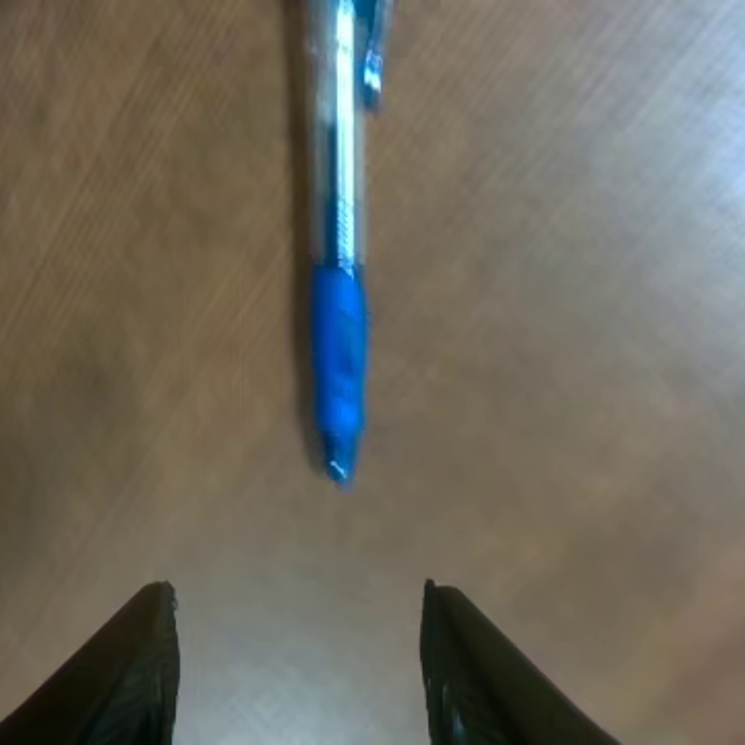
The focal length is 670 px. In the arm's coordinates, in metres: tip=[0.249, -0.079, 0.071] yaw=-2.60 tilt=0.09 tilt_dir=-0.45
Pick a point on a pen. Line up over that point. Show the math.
Pen: pixel (356, 75)
Going straight down, the gripper lands at: (319, 406)
Offset right in the picture ≈ 0.007 m
Offset up in the picture ≈ 0.075 m
Picture right, in the arm's axes = (cos(yaw), sin(yaw)) = (cos(-2.60), sin(-2.60)) = (-0.857, -0.516)
Picture up, in the arm's axes = (-sin(yaw), cos(yaw)) = (0.516, -0.857)
Move = offset right × picture right + offset up × picture up = 0.007 × (-0.857, -0.516) + 0.075 × (0.516, -0.857) = (0.033, -0.068) m
Goal = tip + move = (0.249, -0.079) + (0.033, -0.068) = (0.282, -0.147) m
Length of the move = √(0.033² + (-0.068)²) = 0.076 m
Already lined up (within 0.02 m)? 0.076 ≥ 0.02, so no
